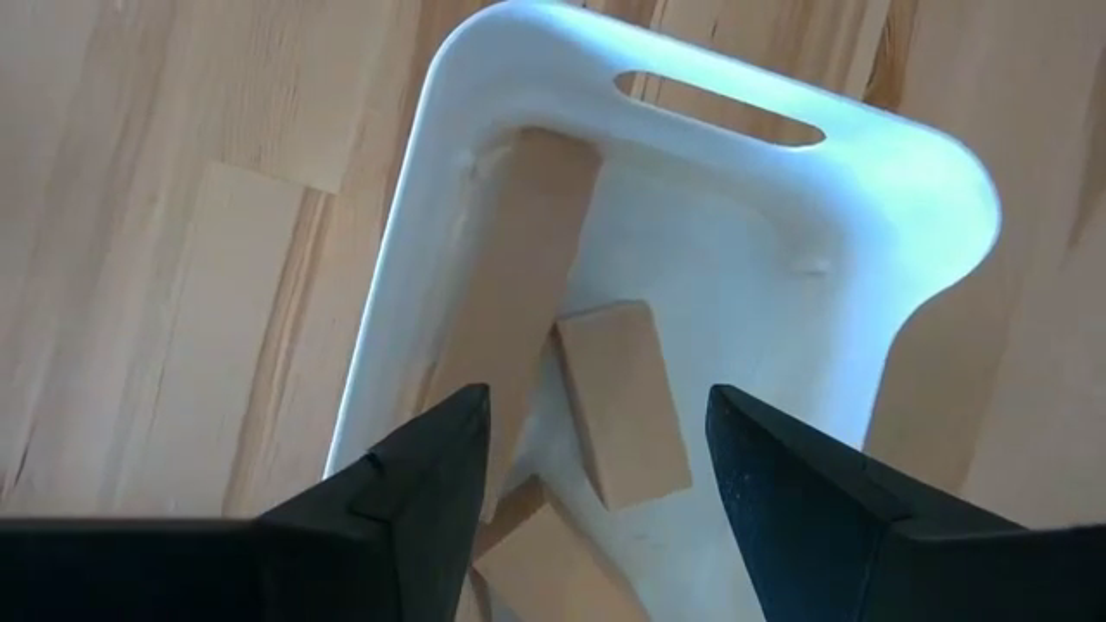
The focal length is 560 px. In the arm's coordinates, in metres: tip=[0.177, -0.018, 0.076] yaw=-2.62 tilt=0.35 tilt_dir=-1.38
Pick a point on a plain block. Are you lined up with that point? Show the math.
Plain block: at (619, 401)
Spot straight below the gripper: (564, 373)
Offset right in the image ≈ 0.017 m
Offset up in the image ≈ -0.010 m
Image right, in the arm's axes = (cos(yaw), sin(yaw)) = (cos(-2.62), sin(-2.62)) = (-0.867, -0.498)
Image up, in the arm's axes = (-sin(yaw), cos(yaw)) = (0.498, -0.867)
Move = offset right × image right + offset up × image up = 0.017 × (-0.867, -0.498) + (-0.010) × (0.498, -0.867) = (-0.020, 0.000) m
New position = tip + move = (0.177, -0.018) + (-0.020, 0.000) = (0.157, -0.018) m
Distance to move = √((-0.020)² + 0.000²) = 0.02000 m
Lined up (within 0.02 m)? 0.02000 ≥ 0.02, so no
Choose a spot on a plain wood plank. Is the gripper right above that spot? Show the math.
Plain wood plank: at (519, 277)
Spot straight below the gripper: (564, 373)
Offset right in the image ≈ -0.014 m
Offset up in the image ≈ 0.030 m
Image right, in the arm's axes = (cos(yaw), sin(yaw)) = (cos(-2.62), sin(-2.62)) = (-0.867, -0.498)
Image up, in the arm's axes = (-sin(yaw), cos(yaw)) = (0.498, -0.867)
Move = offset right × image right + offset up × image up = -0.014 × (-0.867, -0.498) + 0.030 × (0.498, -0.867) = (0.027, -0.019) m
New position = tip + move = (0.177, -0.018) + (0.027, -0.019) = (0.204, -0.037) m
Distance to move = √(0.027² + (-0.019)²) = 0.033 m
Lined up (within 0.02 m)? 0.033 ≥ 0.02, so no
